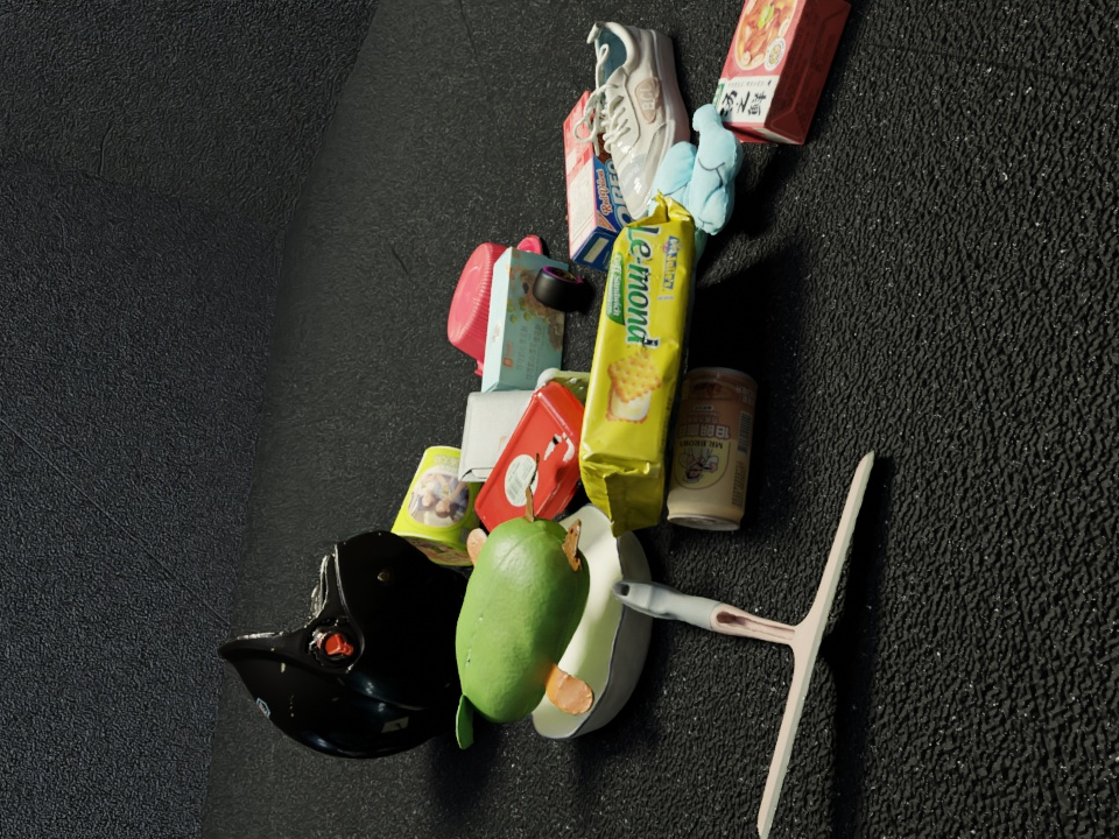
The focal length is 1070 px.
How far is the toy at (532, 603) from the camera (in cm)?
90.8
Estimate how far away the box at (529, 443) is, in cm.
100.0
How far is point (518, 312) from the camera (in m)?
1.183
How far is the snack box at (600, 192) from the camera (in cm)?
113.5
